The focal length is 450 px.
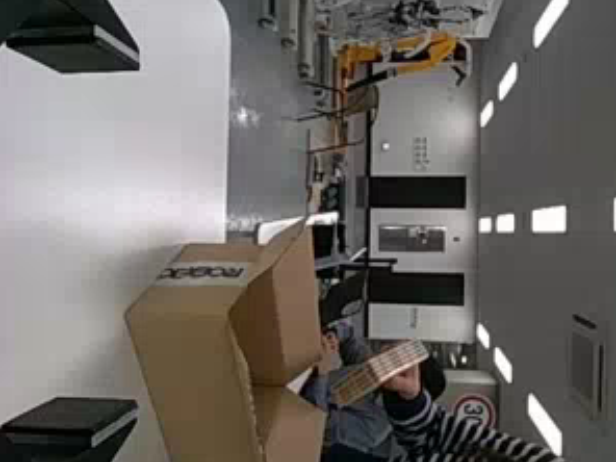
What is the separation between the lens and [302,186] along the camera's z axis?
4537mm

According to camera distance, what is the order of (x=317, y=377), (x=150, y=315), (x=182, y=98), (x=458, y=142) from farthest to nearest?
(x=458, y=142)
(x=317, y=377)
(x=182, y=98)
(x=150, y=315)

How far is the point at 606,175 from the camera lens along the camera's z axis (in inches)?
137.42

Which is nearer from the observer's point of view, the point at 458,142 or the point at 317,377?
the point at 317,377

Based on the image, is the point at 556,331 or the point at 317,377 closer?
the point at 317,377

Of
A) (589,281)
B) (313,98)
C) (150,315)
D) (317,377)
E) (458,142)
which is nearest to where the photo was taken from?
(150,315)

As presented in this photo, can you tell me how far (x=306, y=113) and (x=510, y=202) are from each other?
376.2 cm

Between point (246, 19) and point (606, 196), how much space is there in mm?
3138

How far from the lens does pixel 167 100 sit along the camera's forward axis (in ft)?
1.76

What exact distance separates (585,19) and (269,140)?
3186 millimetres

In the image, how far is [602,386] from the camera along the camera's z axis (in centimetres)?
348.0

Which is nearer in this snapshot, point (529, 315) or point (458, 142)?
point (529, 315)

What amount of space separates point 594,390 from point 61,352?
437.3cm

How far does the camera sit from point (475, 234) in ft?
29.19

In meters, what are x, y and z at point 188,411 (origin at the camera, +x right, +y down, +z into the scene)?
(-0.120, 0.184, 0.471)

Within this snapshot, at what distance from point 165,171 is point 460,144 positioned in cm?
906.0

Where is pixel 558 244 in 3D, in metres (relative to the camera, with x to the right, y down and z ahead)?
(2.704, 0.146, 4.582)

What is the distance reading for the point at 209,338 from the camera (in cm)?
42.3

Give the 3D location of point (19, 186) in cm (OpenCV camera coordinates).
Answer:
(-20.8, -3.3, 35.1)

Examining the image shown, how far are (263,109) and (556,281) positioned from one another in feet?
11.65

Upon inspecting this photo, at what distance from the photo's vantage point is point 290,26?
3814mm

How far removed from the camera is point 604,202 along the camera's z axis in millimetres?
3534

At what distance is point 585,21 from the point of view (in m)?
3.96
